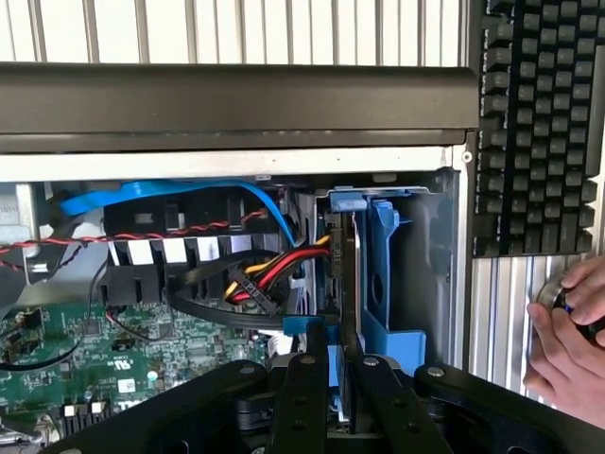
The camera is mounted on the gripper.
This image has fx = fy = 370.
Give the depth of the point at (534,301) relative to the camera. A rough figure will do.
39 centimetres

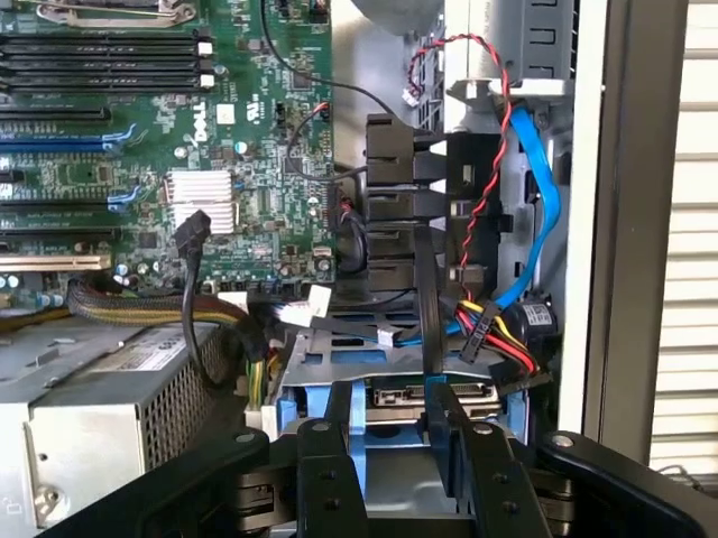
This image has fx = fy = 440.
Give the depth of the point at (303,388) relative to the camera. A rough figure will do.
20 centimetres

